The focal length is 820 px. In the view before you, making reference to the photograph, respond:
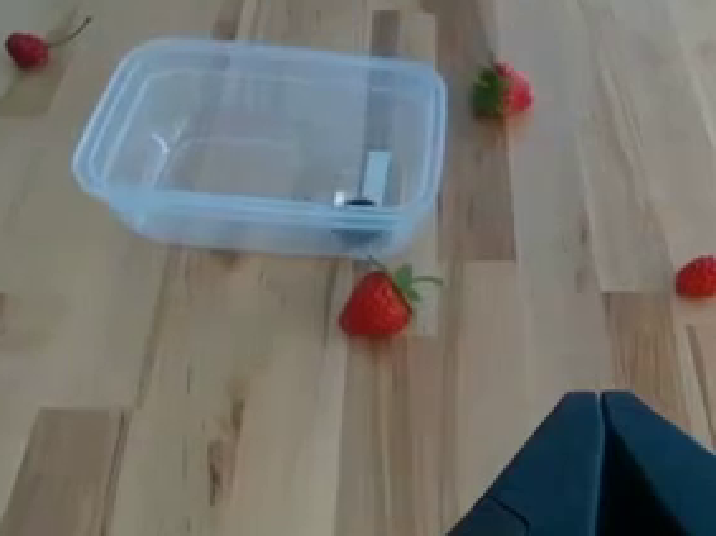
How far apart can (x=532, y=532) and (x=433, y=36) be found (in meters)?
0.541

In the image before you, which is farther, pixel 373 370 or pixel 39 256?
pixel 39 256

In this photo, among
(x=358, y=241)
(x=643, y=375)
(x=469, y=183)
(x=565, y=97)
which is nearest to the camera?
(x=643, y=375)

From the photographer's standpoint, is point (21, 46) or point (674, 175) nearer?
point (674, 175)

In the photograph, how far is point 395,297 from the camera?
41.7cm

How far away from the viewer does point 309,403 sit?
1.301ft

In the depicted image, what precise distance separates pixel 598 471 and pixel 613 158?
1.491 feet

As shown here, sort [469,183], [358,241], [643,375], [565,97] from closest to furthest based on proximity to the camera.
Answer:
[643,375]
[358,241]
[469,183]
[565,97]

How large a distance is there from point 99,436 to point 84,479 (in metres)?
0.020

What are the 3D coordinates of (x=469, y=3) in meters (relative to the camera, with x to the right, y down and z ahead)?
(0.083, -0.193, 0.598)

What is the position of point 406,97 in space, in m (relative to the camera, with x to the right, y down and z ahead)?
(0.031, -0.103, 0.502)

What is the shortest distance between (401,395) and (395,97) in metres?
0.196

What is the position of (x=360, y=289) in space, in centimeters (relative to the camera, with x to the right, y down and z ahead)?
(0.3, 1.1, 41.9)

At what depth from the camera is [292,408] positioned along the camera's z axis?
39.5 centimetres

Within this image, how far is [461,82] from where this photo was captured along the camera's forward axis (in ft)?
1.782

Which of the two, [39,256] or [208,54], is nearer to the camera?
[39,256]

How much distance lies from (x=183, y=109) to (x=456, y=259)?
18.7 centimetres

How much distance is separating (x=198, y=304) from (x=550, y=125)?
9.64 inches

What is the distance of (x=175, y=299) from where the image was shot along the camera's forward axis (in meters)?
0.435

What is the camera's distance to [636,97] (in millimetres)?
538

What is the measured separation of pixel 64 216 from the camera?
46.8 centimetres

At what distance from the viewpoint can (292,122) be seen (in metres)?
0.514

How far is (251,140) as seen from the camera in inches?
19.86
